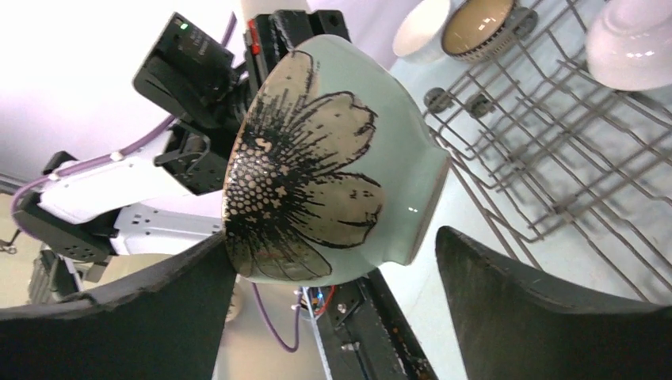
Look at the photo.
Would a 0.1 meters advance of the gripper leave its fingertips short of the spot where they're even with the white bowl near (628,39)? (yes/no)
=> yes
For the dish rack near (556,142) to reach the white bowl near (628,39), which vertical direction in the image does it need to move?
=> up
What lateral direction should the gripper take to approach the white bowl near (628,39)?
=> right
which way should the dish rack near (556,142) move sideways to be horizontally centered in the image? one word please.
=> left
